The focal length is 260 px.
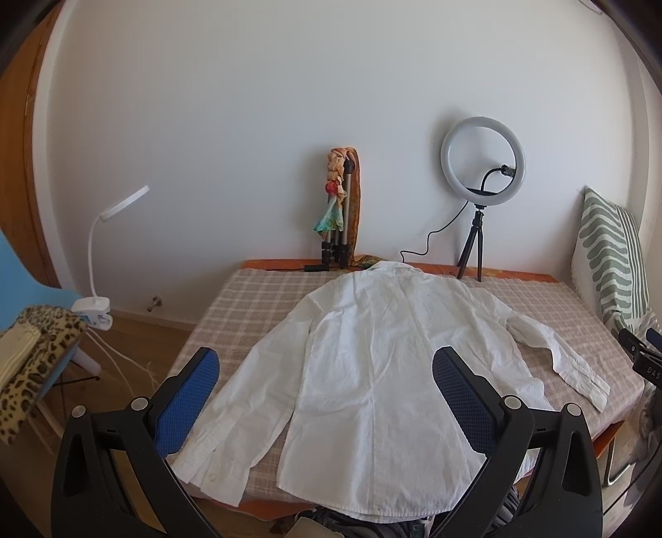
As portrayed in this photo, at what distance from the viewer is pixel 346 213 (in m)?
0.663

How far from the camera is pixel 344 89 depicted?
21.28 inches

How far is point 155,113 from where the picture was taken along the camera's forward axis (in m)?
0.557

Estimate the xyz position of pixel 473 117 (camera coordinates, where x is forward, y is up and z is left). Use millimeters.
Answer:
(493, 416, -391)

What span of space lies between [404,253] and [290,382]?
1.786 feet

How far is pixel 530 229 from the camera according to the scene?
2.241ft

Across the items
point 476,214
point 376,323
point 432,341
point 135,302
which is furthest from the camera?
point 135,302

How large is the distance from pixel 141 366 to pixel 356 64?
4.106 ft

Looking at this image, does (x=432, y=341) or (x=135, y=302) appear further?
(x=135, y=302)

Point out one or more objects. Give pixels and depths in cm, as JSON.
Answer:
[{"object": "white long-sleeved shirt", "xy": [385, 364], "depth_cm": 40.3}]

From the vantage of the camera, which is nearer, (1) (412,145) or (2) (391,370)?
(2) (391,370)

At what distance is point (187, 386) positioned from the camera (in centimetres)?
7.8

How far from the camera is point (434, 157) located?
2.013ft

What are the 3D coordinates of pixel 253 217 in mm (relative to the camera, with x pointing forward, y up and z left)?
(732, 171, 220)

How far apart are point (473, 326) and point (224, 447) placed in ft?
1.680

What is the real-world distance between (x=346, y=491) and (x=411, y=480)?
8.3cm

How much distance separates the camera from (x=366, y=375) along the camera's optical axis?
0.380 m

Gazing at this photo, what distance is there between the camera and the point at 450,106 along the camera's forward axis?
534 mm
